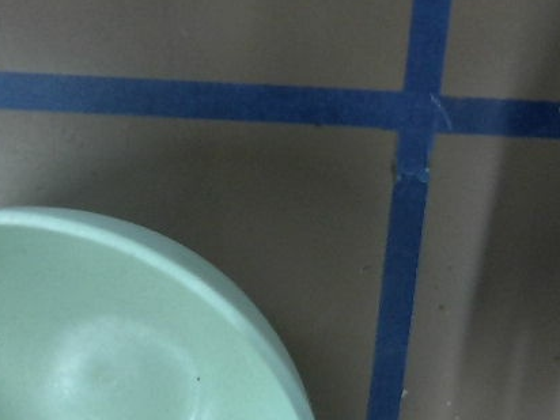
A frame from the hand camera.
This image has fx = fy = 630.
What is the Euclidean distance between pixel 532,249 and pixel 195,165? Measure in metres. approx. 0.099 m
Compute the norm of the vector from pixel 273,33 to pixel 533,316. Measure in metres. approx. 0.110 m
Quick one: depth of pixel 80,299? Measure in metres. approx. 0.176 m
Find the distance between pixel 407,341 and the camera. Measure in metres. approx. 0.188 m
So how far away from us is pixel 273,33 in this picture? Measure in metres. approx. 0.168 m
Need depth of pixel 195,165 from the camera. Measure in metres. approx. 0.176 m
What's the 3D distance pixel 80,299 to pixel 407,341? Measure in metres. approx. 0.096 m
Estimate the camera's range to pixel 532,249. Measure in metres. approx. 0.181 m
